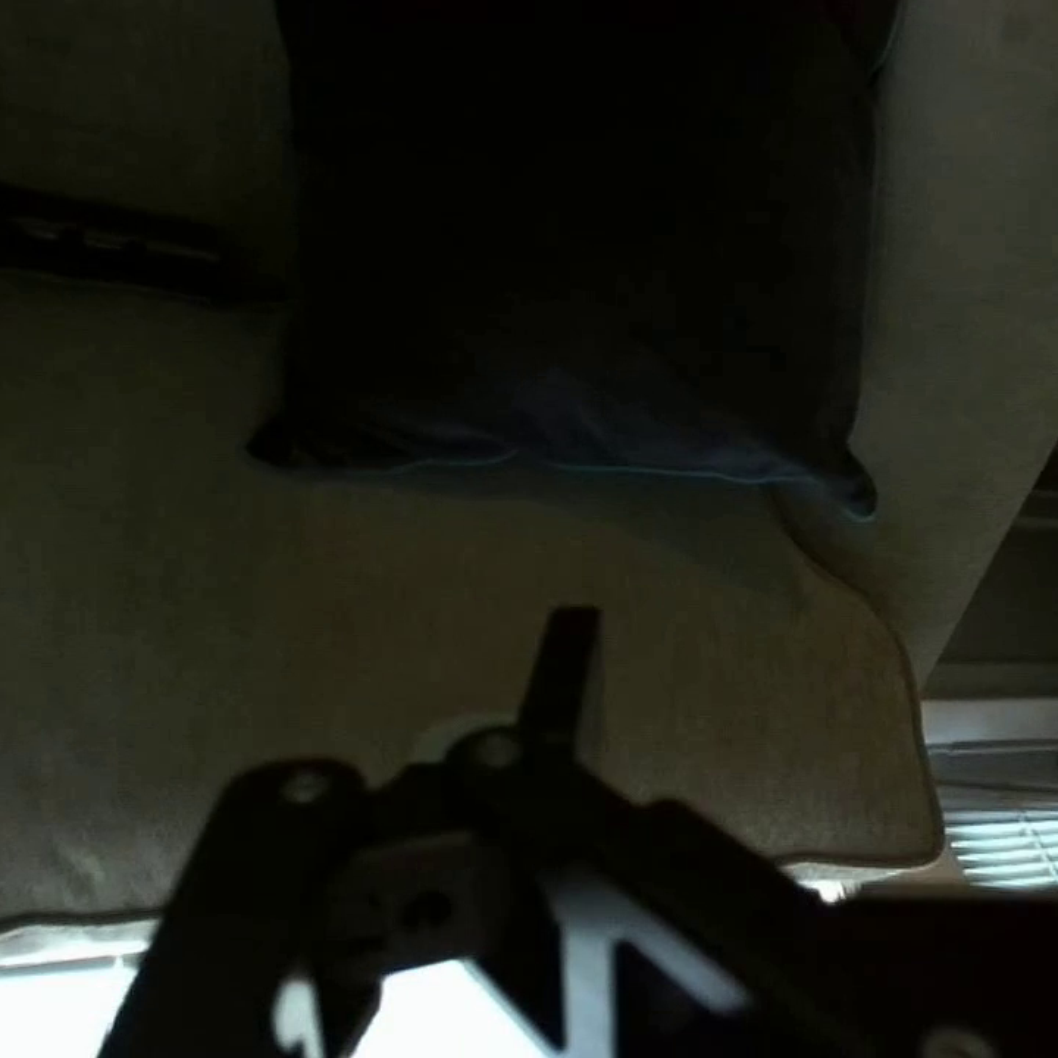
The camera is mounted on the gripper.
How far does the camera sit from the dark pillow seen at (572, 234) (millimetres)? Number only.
662
